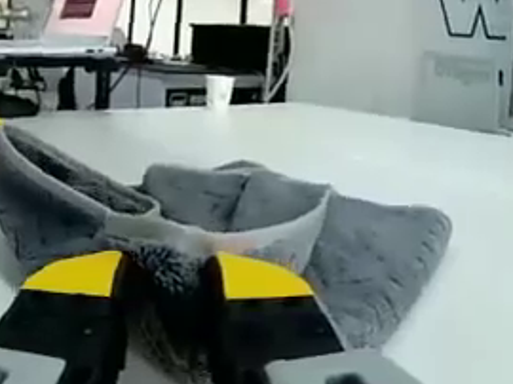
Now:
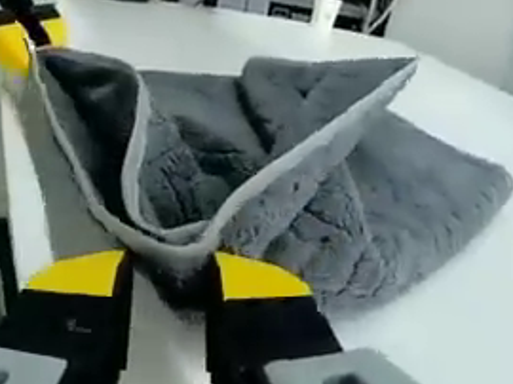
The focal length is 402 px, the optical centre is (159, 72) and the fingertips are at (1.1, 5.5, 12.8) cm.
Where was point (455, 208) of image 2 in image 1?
[393, 271]
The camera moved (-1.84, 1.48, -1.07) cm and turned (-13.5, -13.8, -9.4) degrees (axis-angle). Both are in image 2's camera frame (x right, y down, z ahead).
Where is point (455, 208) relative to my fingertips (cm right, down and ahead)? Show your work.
Same point in image 1: (393, 271)
Lens distortion: too large to triangulate
Depth by eye ≈ 19.5 cm
Right of the camera ≈ 18.9 cm
Down from the camera ≈ 8.7 cm
Offset = (right, down, depth) - fingertips = (18.9, 8.7, 19.5) - (1.1, 5.5, 12.8) = (17.8, 3.2, 6.7) cm
Between the fingers? no
